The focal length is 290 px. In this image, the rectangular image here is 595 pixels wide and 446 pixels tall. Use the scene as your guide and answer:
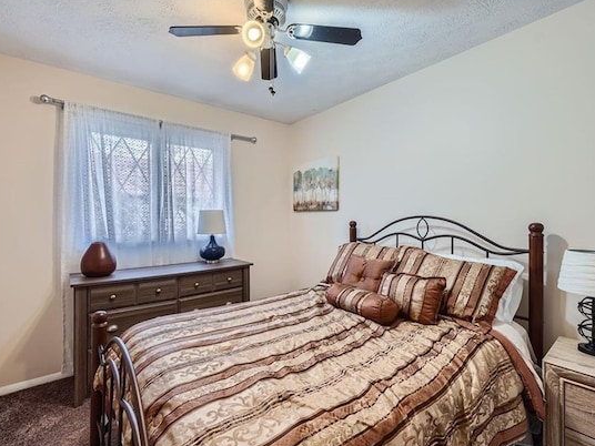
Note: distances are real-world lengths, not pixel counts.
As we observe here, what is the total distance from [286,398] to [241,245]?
2.62 m

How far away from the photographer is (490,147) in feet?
7.06

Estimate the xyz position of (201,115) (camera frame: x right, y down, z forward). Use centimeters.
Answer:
(-106, -118, 323)

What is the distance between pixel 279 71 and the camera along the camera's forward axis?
2.50 metres

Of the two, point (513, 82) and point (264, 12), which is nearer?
point (264, 12)

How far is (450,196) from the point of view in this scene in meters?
2.38

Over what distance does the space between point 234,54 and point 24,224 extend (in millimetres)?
2145

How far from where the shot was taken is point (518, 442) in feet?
4.48

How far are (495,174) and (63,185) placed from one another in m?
3.37

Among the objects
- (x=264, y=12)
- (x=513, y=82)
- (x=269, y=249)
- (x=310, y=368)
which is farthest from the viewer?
(x=269, y=249)

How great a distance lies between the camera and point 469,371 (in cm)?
130

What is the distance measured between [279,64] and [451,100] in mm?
1406

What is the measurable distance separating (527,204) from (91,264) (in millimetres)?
3196

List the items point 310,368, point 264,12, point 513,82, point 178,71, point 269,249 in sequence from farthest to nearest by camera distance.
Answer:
point 269,249 > point 178,71 > point 513,82 > point 264,12 > point 310,368

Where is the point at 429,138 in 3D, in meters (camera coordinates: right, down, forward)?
(1.11, -0.72, 2.51)

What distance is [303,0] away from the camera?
5.52 feet

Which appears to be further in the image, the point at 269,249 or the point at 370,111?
the point at 269,249

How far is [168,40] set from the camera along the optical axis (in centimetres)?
207

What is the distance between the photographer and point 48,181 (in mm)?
2413

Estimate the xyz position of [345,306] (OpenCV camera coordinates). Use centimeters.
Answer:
(32, 56, 196)

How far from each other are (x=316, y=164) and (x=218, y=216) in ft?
4.40

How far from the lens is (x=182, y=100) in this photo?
3098 millimetres

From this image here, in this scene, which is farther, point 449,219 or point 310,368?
point 449,219
